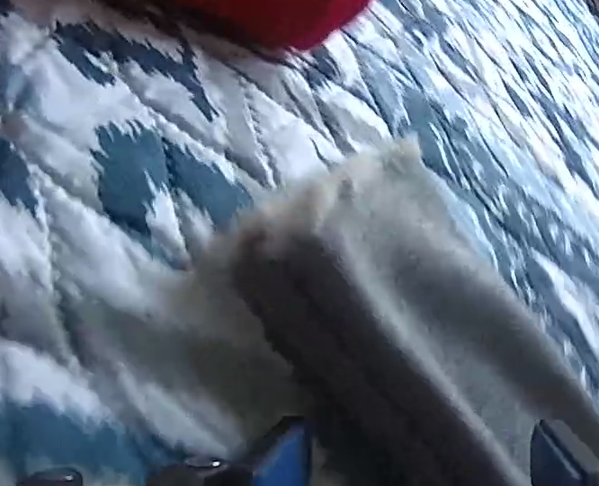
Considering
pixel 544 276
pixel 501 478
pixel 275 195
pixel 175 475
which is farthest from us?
pixel 544 276

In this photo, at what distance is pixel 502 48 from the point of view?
459mm

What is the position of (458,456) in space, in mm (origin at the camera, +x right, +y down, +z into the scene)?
(36, 50, 147)

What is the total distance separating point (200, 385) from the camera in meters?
0.148

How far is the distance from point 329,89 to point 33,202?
145mm

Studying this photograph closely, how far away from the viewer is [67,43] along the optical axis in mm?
174

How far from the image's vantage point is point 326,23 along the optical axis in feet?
0.779

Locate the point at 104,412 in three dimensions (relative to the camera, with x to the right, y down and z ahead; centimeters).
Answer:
(-4.0, 3.3, 12.9)

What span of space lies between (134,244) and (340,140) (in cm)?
10.9

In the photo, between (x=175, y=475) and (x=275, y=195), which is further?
(x=275, y=195)

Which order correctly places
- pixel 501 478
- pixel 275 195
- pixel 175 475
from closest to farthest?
pixel 175 475
pixel 501 478
pixel 275 195

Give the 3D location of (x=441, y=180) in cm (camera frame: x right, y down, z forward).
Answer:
(6.0, -2.7, 28.0)

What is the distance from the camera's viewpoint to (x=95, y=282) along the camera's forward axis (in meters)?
0.145

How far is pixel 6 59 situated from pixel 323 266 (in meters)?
0.098

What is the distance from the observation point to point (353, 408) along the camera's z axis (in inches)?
6.35

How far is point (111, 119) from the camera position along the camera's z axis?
0.564 ft

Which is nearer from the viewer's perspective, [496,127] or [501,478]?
[501,478]

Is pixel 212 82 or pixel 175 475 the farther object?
pixel 212 82

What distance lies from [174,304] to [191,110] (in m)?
0.067

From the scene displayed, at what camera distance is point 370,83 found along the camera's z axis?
284mm

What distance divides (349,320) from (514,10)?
498 millimetres

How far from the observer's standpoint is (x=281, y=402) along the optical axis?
0.159 m

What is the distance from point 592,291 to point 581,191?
0.100 m
